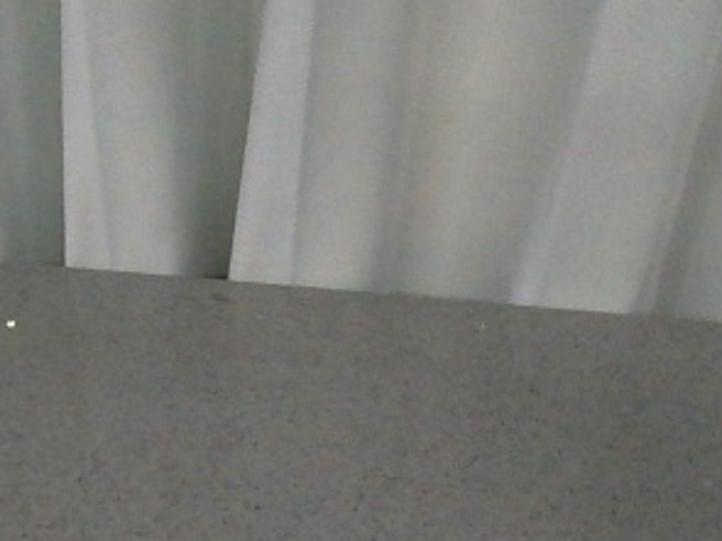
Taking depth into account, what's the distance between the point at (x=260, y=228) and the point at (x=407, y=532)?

The distance of the point at (x=260, y=228) from the point at (x=407, y=532) is about 26.1 centimetres.

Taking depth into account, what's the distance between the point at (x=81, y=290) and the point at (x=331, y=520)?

The distance of the point at (x=81, y=290) from the point at (x=331, y=520) is about 28.3 centimetres.

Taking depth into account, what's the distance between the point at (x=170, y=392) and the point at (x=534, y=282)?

The distance of the point at (x=170, y=392) from the point at (x=534, y=282) is about 26.7 centimetres.

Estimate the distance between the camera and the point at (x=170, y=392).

The distance from the camera to the point at (x=170, y=392) is 57.0 centimetres.

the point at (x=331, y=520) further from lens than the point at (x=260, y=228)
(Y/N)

N.

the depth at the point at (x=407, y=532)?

The distance between the lens and the point at (x=407, y=532) is 47.9 centimetres.

